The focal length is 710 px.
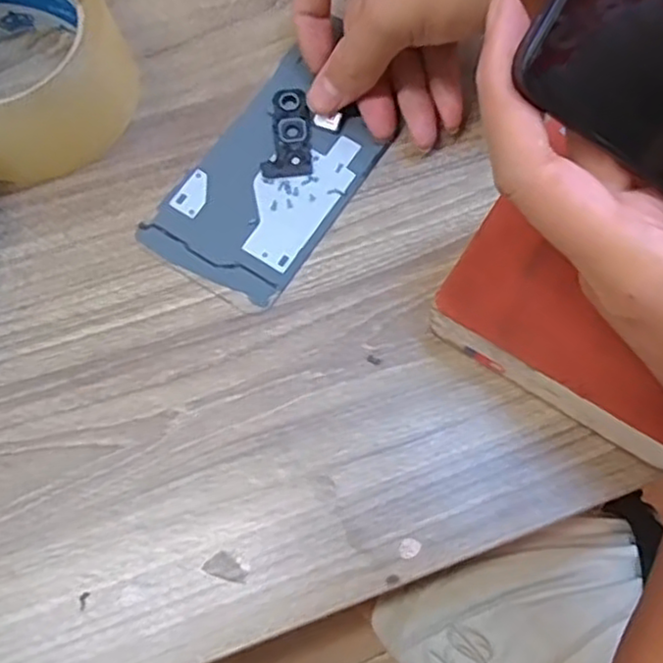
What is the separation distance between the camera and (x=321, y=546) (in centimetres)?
29.0

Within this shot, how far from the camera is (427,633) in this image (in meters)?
0.445

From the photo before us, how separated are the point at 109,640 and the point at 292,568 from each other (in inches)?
2.85

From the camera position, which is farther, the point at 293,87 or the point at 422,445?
the point at 293,87

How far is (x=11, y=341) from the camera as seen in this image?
1.069 feet

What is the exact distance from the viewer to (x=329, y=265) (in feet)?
1.067

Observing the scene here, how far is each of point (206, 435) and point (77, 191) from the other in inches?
5.18

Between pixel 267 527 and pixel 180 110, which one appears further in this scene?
pixel 180 110

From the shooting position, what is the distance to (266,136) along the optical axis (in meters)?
0.343

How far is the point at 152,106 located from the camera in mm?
357

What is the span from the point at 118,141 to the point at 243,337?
117 millimetres

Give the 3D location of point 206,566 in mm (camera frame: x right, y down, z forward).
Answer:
(-47, 92, 292)

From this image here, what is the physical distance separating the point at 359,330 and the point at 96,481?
0.405 feet

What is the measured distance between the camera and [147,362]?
0.318m

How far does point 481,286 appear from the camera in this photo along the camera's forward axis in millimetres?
267

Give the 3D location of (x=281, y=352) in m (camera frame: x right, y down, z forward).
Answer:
(-0.020, 0.009, 0.315)

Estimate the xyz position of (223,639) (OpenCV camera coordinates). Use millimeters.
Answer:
(-40, 118, 284)

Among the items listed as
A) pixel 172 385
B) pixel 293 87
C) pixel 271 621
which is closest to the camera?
pixel 271 621

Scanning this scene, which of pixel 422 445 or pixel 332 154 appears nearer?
pixel 422 445

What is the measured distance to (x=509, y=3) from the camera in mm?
195

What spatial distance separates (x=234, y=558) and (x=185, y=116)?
207 millimetres

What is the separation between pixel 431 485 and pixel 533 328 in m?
0.080

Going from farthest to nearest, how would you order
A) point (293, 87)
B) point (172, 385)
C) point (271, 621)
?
1. point (293, 87)
2. point (172, 385)
3. point (271, 621)
